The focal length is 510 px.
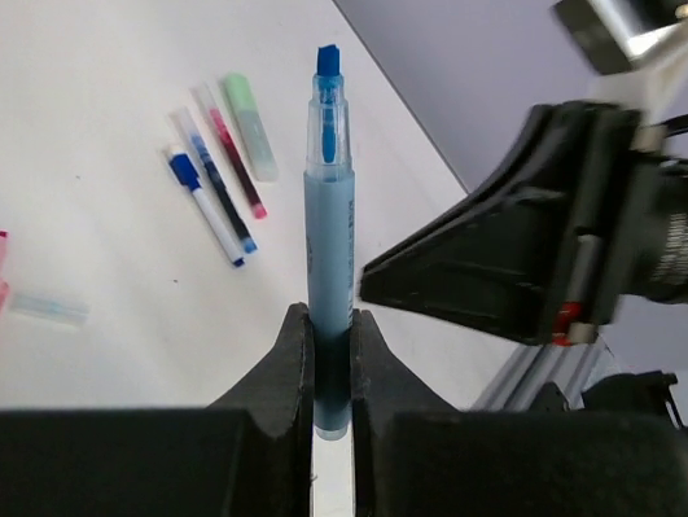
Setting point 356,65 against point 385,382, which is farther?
point 356,65

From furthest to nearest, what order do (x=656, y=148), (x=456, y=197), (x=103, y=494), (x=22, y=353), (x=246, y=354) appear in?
(x=456, y=197) > (x=246, y=354) > (x=22, y=353) > (x=656, y=148) > (x=103, y=494)

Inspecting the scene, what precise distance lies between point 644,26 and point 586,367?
23.52 inches

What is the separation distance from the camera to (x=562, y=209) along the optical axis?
19.8 centimetres

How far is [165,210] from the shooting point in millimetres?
386

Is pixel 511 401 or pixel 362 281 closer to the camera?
pixel 362 281

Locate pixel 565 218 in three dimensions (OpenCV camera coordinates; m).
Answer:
(0.087, -0.016, 0.197)

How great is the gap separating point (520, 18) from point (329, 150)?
2.352 feet

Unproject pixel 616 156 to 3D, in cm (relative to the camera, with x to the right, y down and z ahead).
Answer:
(10.3, -3.9, 18.9)

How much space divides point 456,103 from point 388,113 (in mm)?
159

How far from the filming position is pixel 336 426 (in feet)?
0.41

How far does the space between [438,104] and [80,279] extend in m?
0.63

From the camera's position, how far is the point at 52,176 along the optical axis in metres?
0.34

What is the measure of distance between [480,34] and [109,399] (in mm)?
688

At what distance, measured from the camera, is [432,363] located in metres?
0.50

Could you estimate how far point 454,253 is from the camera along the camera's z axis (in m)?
0.21

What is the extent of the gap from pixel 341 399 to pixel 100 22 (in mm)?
446

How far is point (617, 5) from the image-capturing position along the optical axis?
0.622 feet

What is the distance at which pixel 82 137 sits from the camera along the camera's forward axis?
36.9 centimetres

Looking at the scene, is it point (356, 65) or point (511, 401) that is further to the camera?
point (356, 65)

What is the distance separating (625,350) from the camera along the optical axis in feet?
2.48

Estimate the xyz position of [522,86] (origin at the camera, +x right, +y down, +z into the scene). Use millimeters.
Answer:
(257, -248, 721)

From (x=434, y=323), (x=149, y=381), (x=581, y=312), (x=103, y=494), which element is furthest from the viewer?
(x=434, y=323)
